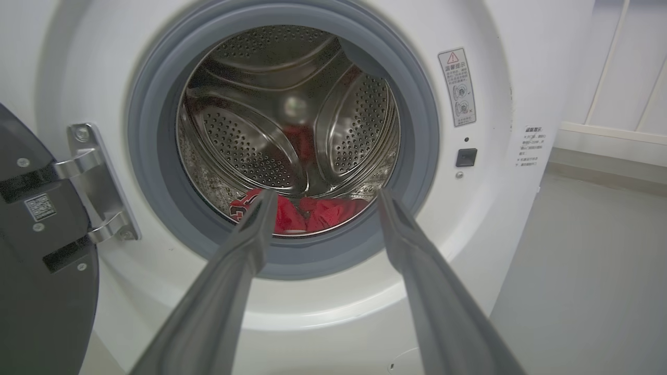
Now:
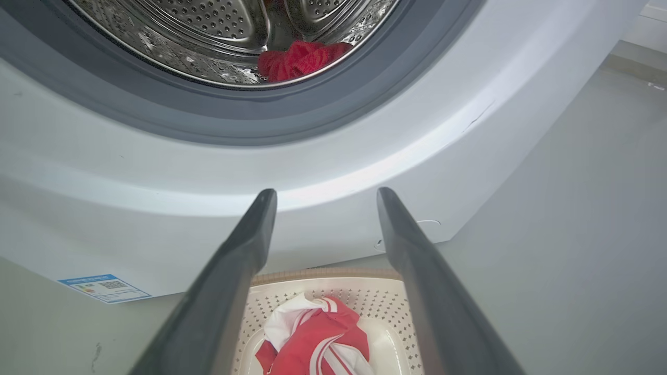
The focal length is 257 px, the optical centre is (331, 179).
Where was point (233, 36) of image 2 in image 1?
[282, 186]
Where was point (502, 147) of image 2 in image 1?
[475, 282]
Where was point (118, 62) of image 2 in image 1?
[219, 227]
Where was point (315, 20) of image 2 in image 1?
[339, 174]
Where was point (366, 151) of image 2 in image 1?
[369, 284]
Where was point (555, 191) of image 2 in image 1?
[575, 316]
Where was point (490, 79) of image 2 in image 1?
[446, 238]
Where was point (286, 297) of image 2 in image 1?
out of view
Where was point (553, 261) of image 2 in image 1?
out of view
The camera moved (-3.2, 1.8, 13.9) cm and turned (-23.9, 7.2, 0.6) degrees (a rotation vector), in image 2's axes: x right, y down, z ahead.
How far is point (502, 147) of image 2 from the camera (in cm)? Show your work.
Same point in image 1: (475, 282)
Lens distortion: small
Without the rotation = (475, 282) rotated by (23.9, -7.2, -0.6) degrees = (427, 166)
Shift in x = 427 − 502 = -75 px
Pixels from centre = 427 − 331 = 96 px
Depth = (focal length × move right − pixels from centre × move ahead) ÷ shift = (257 × (-3.2) − 96 × 13.9) ÷ (-75) = (-822.4 − 1334.4) ÷ (-75) = -2156.8 ÷ (-75) = 28.8 cm
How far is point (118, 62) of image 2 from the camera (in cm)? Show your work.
Same point in image 1: (219, 227)
Lens distortion: too large to triangulate
Depth ≈ 20.8 cm
